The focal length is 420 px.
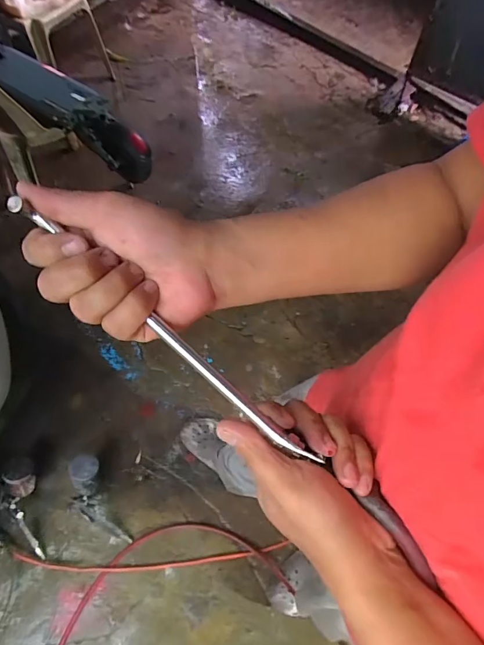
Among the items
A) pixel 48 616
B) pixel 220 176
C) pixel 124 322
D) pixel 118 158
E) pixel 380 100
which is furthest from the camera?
pixel 380 100

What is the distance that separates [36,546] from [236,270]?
4.170ft

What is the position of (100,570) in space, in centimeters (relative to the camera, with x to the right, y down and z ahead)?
(-40.2, 70.2, 119.6)

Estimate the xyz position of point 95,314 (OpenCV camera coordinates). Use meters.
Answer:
(-0.092, -0.005, 0.266)

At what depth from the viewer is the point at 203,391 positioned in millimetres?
1466

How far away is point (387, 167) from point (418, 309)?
88.84 inches

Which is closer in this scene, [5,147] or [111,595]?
[111,595]

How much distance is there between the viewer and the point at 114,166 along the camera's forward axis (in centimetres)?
153.2

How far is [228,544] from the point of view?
1224mm

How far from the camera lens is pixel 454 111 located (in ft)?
7.655

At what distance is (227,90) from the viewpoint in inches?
101.58

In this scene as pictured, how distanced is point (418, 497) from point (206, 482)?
1.110 m

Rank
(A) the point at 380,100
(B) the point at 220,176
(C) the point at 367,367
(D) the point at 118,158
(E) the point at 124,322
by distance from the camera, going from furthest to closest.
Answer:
(A) the point at 380,100 → (B) the point at 220,176 → (D) the point at 118,158 → (C) the point at 367,367 → (E) the point at 124,322

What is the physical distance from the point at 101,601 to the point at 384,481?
1.210 metres

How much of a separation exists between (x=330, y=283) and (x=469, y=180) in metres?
0.139

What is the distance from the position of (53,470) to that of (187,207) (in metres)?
1.192

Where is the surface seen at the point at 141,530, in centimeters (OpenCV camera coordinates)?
(-29.7, 61.3, 124.6)

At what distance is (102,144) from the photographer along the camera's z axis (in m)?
1.516

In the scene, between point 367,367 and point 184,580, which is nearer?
point 367,367

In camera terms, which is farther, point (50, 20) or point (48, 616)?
point (50, 20)

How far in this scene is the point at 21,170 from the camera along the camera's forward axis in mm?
1574

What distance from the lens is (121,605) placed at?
116.3cm

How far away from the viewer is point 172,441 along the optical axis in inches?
54.51
